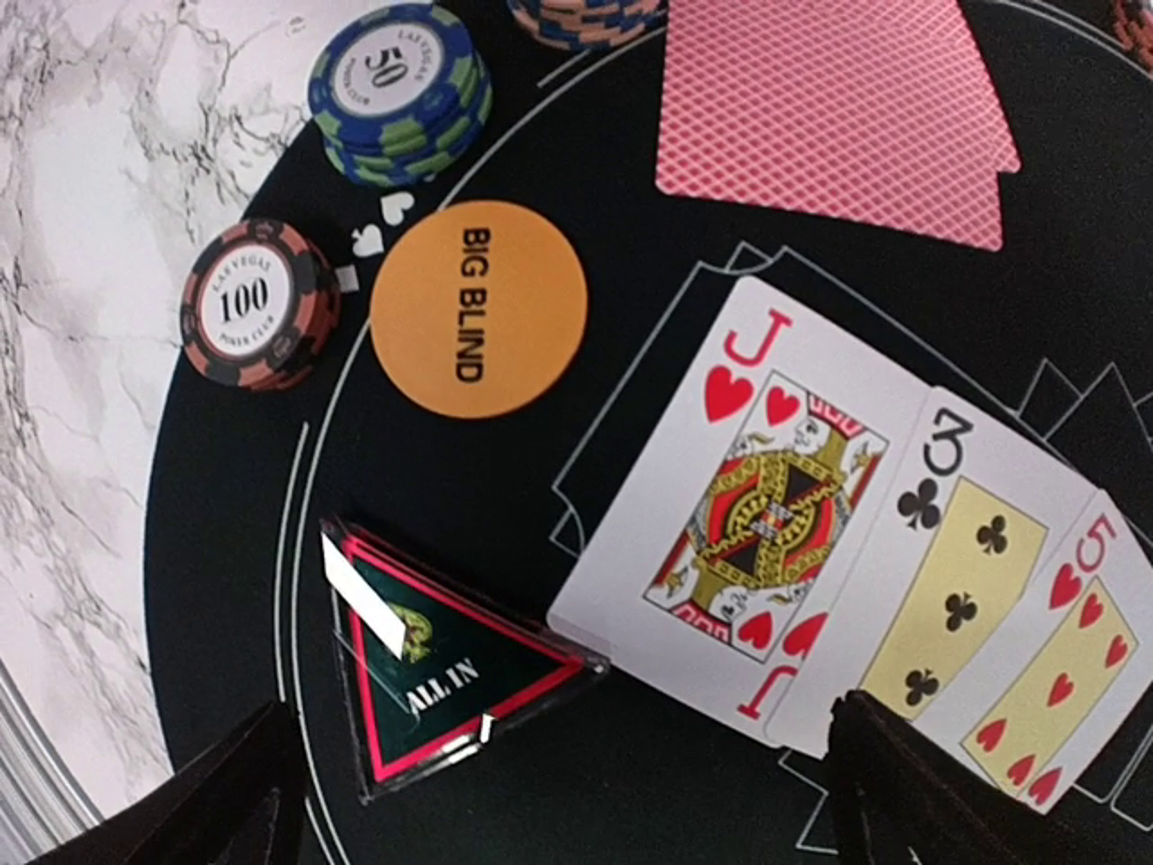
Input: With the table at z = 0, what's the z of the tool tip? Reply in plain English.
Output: The tips are 3.8cm up.
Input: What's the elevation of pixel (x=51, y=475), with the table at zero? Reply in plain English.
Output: Its height is 0.0cm.
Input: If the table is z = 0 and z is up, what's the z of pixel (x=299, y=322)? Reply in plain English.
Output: It's 1.6cm up.
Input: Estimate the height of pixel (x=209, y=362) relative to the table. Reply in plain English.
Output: Its height is 1.6cm.
